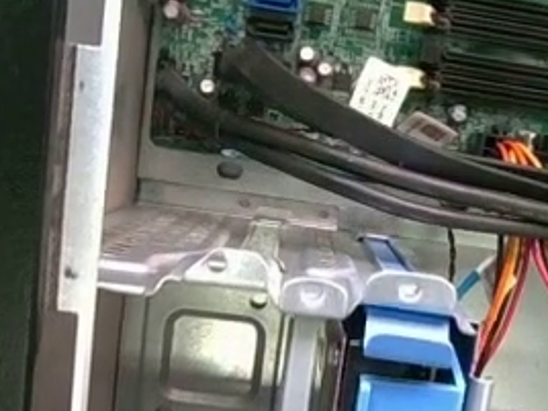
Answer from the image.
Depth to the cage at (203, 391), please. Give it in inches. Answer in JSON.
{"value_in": 12.2}
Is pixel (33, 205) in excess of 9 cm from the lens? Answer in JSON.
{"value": true}
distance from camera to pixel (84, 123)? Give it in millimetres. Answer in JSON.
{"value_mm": 139}
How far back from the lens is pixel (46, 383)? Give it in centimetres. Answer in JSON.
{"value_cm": 14.0}
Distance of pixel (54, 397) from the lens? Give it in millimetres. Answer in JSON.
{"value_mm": 141}
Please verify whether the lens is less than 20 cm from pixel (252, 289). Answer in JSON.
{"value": true}
